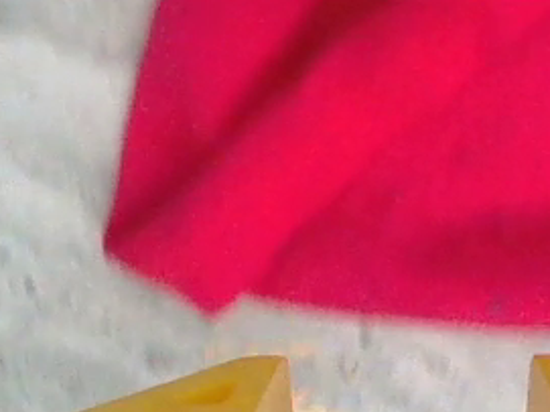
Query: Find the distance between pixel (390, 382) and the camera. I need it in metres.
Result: approx. 0.215m
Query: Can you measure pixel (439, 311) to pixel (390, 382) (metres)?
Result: approx. 0.030m
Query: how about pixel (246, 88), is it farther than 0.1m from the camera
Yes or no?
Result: yes
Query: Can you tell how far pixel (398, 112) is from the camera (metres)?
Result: approx. 0.183m
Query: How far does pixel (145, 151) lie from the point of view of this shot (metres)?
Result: approx. 0.195m
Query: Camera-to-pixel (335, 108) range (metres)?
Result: approx. 0.184m
